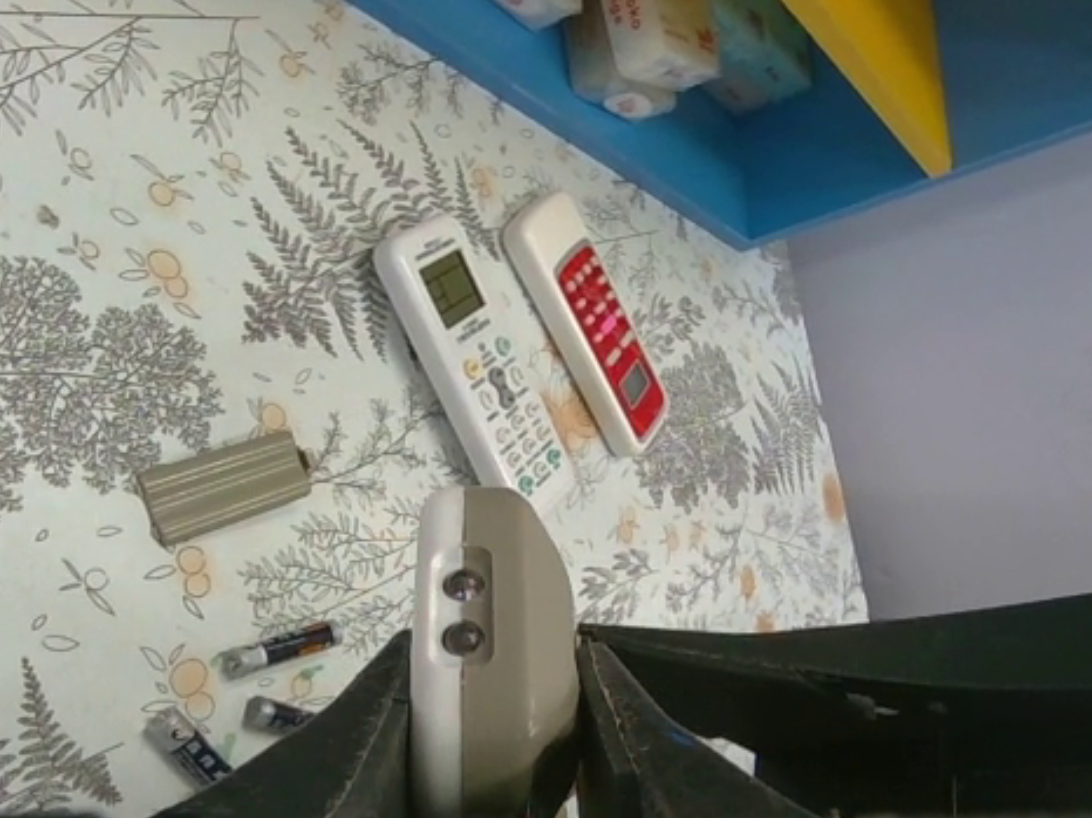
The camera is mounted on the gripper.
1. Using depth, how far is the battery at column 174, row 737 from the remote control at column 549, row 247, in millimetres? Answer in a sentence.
The distance separating the battery at column 174, row 737 and the remote control at column 549, row 247 is roughly 281 millimetres.
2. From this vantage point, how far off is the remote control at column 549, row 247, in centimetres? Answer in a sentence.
From the lens, the remote control at column 549, row 247 is about 43.3 centimetres away.
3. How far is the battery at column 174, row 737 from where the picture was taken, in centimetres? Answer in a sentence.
The battery at column 174, row 737 sits 27.1 centimetres from the camera.
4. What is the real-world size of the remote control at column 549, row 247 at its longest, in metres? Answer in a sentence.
The estimate for the length of the remote control at column 549, row 247 is 0.132 metres.
